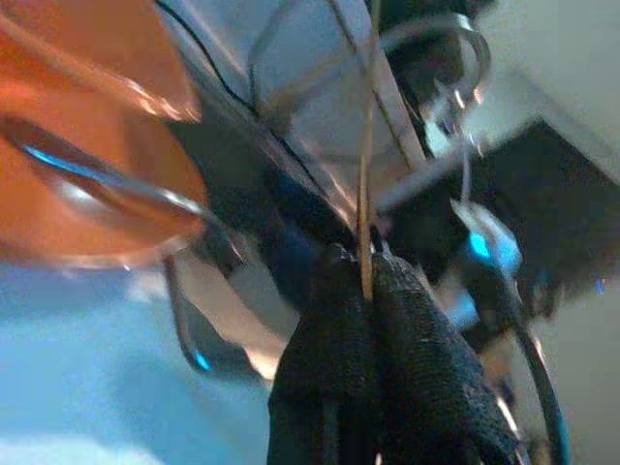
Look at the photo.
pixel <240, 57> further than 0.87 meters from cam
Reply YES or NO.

NO

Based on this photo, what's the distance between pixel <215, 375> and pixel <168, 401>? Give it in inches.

1.4 inches

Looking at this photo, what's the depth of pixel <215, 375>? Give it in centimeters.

19.9 centimeters

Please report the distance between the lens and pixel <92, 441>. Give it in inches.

5.1 inches

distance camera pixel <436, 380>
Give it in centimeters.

5.8 centimeters

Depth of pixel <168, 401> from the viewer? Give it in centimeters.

16.5 centimeters

